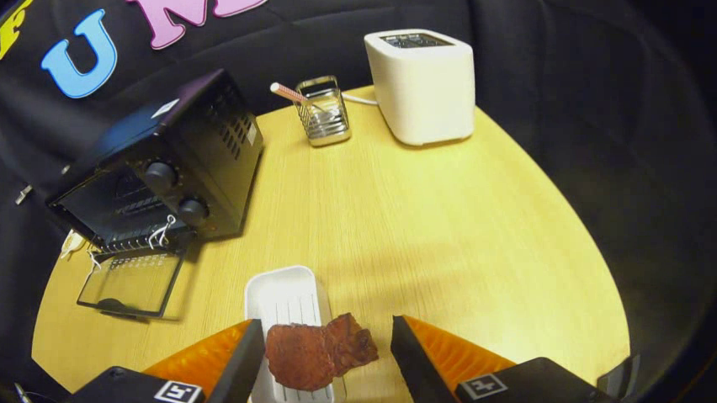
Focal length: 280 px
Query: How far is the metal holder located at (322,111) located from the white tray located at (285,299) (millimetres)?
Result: roughly 333 mm
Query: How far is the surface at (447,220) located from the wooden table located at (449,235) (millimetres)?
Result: roughly 24 mm
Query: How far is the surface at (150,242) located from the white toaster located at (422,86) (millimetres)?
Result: roughly 429 mm
